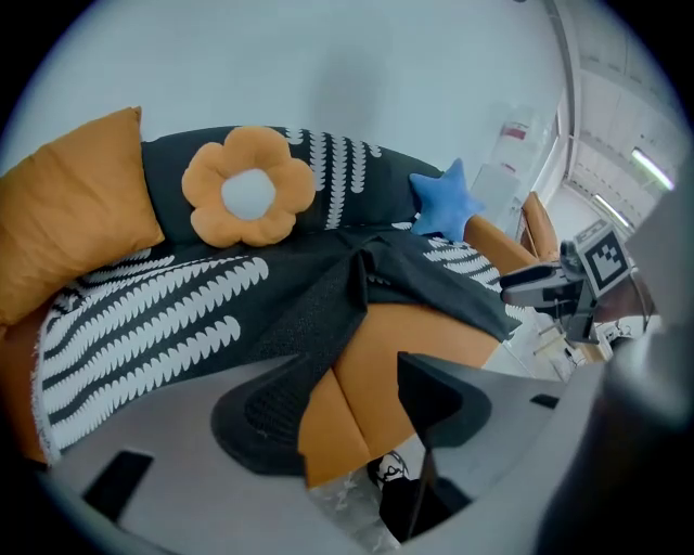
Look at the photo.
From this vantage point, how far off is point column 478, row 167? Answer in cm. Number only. 71.3
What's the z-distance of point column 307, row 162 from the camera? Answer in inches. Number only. 14.8
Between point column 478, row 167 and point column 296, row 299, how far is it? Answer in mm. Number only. 1168
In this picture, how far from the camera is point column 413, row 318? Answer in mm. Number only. 302
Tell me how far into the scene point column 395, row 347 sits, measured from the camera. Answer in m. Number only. 0.254
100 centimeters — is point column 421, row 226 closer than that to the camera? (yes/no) yes
